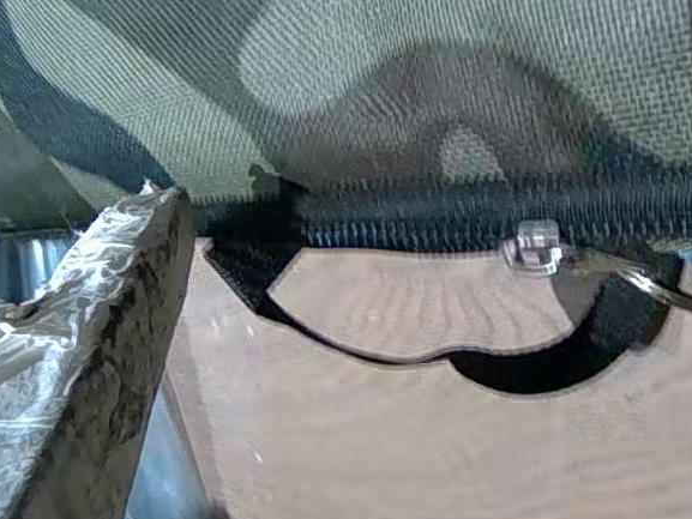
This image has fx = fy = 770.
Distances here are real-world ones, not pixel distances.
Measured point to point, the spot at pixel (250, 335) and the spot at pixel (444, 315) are 14.8 centimetres apart.
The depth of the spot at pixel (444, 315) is 33.7 centimetres.
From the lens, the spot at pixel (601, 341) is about 28.0 centimetres away.
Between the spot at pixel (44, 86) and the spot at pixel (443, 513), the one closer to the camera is the spot at pixel (44, 86).
